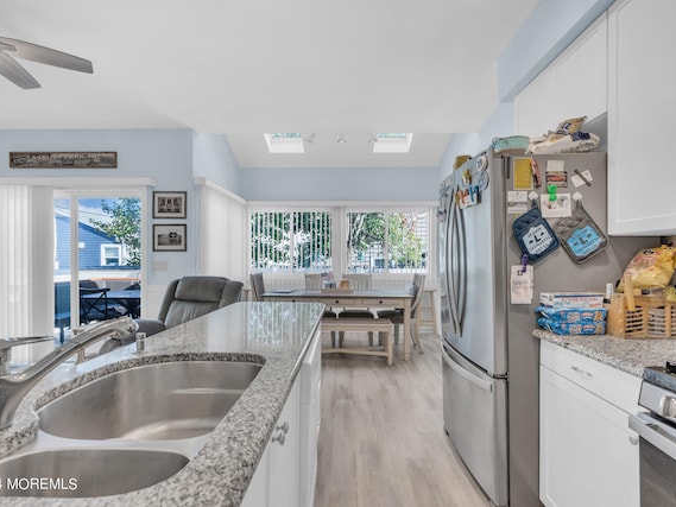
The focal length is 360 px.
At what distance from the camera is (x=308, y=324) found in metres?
1.70

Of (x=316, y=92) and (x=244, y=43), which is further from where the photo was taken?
(x=316, y=92)

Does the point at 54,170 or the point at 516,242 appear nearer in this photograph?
the point at 516,242

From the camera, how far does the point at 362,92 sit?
3.42 meters

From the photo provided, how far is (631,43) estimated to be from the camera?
1.56m

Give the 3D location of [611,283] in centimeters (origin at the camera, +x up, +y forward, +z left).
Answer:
(-14, 172, -129)

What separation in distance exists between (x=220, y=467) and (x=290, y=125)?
3.94 m

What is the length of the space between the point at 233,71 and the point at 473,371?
301cm

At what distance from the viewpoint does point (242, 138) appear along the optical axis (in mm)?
5331

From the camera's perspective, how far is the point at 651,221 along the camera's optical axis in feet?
4.87

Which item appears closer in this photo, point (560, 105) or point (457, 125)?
point (560, 105)

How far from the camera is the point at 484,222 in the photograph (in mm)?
1818

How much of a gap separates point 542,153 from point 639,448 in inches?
51.3

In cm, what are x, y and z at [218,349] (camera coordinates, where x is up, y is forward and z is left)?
(-32, 121, 40)

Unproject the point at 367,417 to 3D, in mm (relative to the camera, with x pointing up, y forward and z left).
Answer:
(-1244, 2767, -227)

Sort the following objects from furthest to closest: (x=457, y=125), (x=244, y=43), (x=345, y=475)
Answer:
(x=457, y=125) > (x=244, y=43) > (x=345, y=475)

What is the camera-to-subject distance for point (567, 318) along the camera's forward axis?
63.5 inches

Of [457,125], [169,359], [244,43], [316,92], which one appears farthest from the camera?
[457,125]

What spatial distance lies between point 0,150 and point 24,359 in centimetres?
237

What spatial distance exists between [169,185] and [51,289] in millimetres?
1861

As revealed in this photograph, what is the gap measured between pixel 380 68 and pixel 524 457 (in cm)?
291

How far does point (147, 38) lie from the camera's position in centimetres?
279

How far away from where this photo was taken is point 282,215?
6.12 meters
